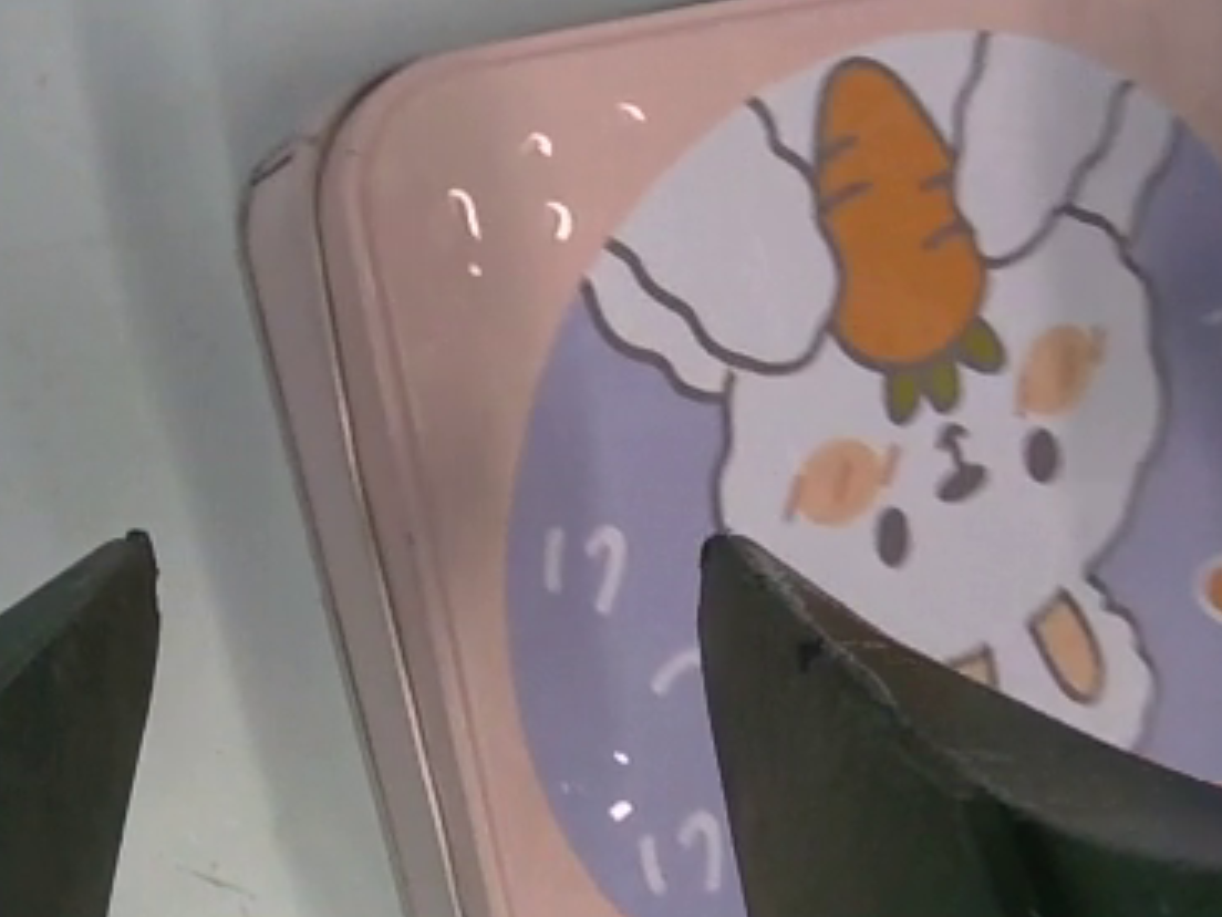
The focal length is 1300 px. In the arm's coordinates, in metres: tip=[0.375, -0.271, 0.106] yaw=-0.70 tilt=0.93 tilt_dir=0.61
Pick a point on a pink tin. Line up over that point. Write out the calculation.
Pink tin: at (918, 274)
Where the gripper would land: (347, 547)
Offset right in the image ≈ 0.089 m
Offset up in the image ≈ 0.039 m
Image right, in the arm's axes = (cos(yaw), sin(yaw)) = (cos(-0.70), sin(-0.70)) = (0.765, -0.644)
Image up, in the arm's axes = (-sin(yaw), cos(yaw)) = (0.644, 0.765)
Move = offset right × image right + offset up × image up = 0.089 × (0.765, -0.644) + 0.039 × (0.644, 0.765) = (0.093, -0.027) m
Goal = tip + move = (0.375, -0.271) + (0.093, -0.027) = (0.468, -0.298) m
Length of the move = √(0.093² + (-0.027)²) = 0.097 m
Already lined up (within 0.02 m)? 0.097 ≥ 0.02, so no
